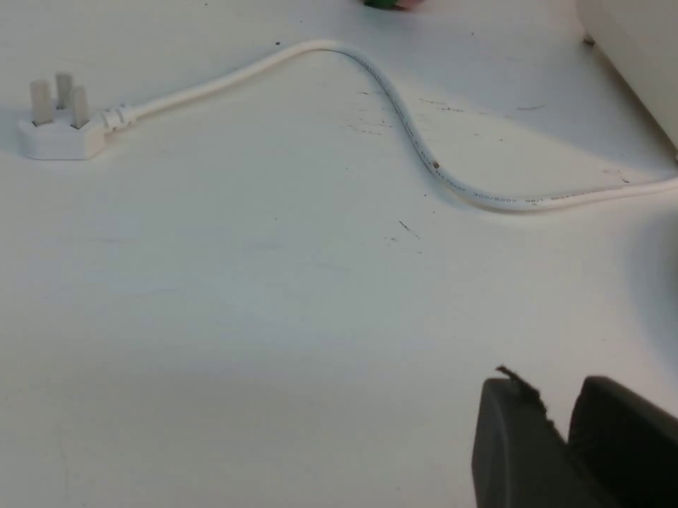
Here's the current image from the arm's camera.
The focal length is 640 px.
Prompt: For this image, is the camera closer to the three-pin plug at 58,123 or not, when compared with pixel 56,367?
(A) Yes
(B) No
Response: (B)

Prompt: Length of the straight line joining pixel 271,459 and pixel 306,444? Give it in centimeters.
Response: 1.4cm

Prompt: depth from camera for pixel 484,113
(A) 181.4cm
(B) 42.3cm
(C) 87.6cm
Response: (B)

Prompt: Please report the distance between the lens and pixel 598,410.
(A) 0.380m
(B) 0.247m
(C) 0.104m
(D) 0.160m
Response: (C)

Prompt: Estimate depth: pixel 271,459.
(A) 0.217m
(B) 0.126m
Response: (A)

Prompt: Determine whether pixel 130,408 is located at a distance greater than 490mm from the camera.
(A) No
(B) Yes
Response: (A)

